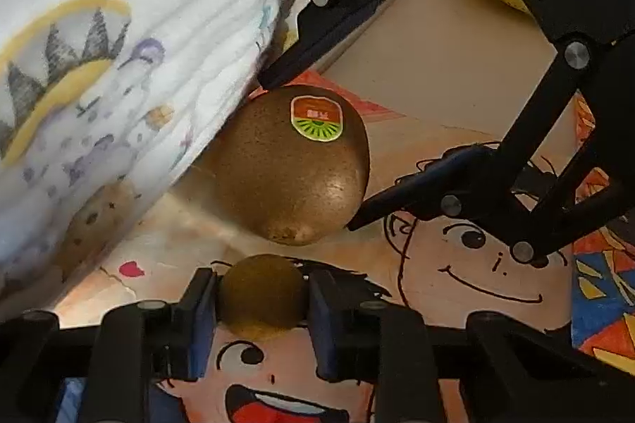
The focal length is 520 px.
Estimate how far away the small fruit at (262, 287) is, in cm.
15.7
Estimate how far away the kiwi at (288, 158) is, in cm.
18.3
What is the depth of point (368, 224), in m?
0.182
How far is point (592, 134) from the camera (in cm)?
12.1
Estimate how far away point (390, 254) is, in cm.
18.6
